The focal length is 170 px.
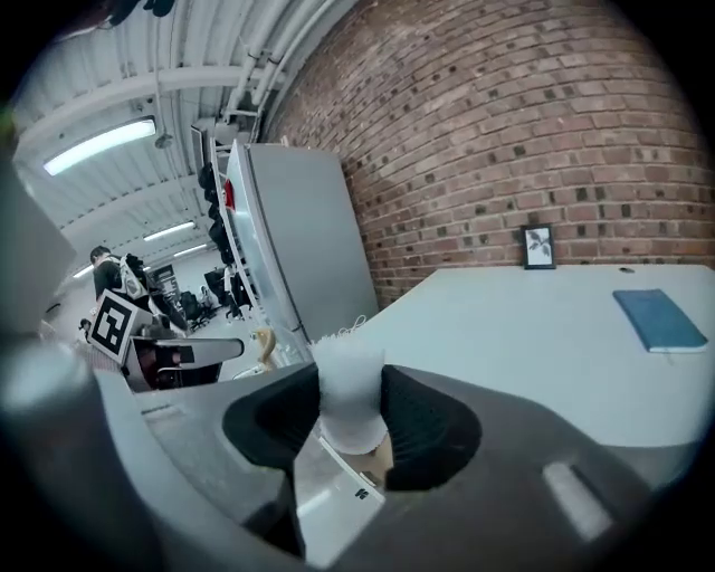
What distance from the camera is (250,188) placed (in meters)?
0.533

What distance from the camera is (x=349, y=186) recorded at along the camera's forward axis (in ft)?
3.011

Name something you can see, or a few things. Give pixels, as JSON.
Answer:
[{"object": "bench", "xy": [537, 334]}]

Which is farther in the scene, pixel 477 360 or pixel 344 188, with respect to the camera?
pixel 344 188

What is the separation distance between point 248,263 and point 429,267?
0.972m

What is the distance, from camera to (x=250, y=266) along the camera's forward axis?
861mm

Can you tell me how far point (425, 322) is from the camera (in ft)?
1.224

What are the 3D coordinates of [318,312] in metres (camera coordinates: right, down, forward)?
(-0.160, 0.124, 0.753)

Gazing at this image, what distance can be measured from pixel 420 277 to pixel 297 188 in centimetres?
71.9

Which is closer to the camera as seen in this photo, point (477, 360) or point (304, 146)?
point (477, 360)

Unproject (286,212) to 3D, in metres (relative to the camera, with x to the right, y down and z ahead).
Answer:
(-0.280, -0.301, 0.642)

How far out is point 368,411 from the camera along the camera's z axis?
3.47 inches

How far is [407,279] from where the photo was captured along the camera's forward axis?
2.878ft

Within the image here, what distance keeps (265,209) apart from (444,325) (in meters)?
0.712

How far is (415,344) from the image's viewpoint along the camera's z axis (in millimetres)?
314

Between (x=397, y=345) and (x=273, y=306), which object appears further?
(x=273, y=306)

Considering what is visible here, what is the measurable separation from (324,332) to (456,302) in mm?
577

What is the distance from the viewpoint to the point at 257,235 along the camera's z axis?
564 mm
